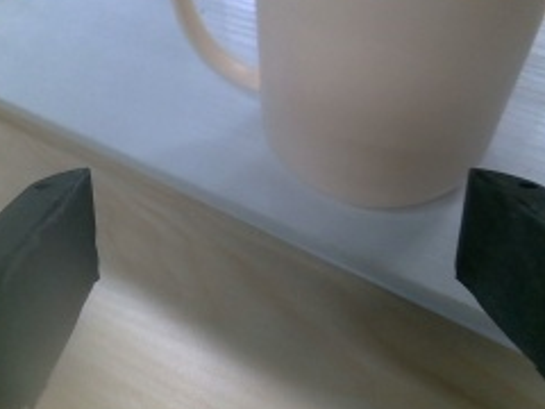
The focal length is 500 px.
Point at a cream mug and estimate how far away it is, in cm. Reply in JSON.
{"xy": [366, 1], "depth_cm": 11.4}
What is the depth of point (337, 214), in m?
0.18
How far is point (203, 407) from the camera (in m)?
0.16
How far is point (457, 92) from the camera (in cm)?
13.3
